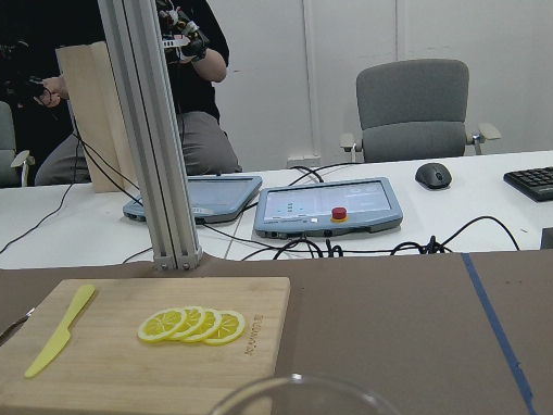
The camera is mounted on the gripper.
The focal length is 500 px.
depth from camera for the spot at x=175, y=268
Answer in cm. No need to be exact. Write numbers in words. Seventy-two centimetres.
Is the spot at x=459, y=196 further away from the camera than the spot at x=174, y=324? Yep.
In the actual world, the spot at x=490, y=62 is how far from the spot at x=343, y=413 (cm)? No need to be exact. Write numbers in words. Two hundred forty-five centimetres.
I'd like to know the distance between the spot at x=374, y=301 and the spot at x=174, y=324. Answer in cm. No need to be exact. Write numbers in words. Twenty-four centimetres.
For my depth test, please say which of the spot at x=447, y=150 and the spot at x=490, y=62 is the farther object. The spot at x=490, y=62.
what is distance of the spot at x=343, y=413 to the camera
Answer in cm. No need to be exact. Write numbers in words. Thirty-four centimetres.
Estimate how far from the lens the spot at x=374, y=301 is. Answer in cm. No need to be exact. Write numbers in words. Sixty-two centimetres.
